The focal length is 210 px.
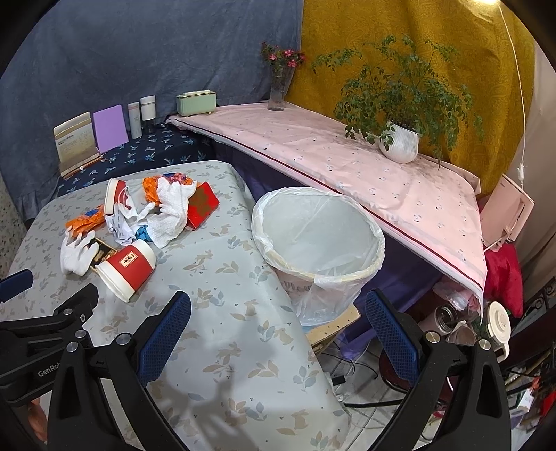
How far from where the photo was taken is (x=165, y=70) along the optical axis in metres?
0.73

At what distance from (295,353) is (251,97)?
139.0 cm

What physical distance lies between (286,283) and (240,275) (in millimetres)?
73

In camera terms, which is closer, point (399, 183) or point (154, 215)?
point (154, 215)

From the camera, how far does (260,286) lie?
0.949 feet

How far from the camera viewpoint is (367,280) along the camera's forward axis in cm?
32.3

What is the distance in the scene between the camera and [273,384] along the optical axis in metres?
0.20

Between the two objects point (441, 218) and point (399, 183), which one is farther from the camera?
point (399, 183)

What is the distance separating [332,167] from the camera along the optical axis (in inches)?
21.02

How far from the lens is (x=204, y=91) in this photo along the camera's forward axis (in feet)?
2.71

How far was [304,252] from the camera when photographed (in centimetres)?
56.6

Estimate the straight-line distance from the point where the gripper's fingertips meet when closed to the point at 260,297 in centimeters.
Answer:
15.9

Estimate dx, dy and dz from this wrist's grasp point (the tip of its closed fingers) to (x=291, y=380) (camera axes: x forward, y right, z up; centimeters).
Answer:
(7.1, 1.2, -12.8)

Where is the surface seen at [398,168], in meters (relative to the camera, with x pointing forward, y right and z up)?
(0.636, 0.410, 0.223)

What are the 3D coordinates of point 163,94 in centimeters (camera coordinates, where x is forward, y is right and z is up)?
(81.9, -59.9, 71.6)

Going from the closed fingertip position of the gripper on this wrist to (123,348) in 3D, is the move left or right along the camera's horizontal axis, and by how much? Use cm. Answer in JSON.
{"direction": "left", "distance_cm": 6.0}

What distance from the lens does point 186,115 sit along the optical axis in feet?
2.80

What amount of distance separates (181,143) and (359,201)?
29.18 inches

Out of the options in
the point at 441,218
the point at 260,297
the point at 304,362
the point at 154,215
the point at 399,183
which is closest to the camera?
the point at 304,362

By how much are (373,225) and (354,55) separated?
0.92 meters

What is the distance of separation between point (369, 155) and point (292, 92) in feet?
2.60

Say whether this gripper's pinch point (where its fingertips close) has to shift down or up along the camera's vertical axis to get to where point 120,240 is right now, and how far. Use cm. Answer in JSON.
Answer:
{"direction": "up", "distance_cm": 2.6}

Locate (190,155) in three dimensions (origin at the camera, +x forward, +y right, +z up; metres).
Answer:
(0.825, -0.383, 0.334)

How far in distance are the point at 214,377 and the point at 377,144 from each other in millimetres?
970

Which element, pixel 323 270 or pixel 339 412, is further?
pixel 323 270

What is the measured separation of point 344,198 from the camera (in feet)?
1.51

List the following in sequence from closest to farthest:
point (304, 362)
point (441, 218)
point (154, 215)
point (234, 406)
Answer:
point (234, 406) < point (304, 362) < point (154, 215) < point (441, 218)
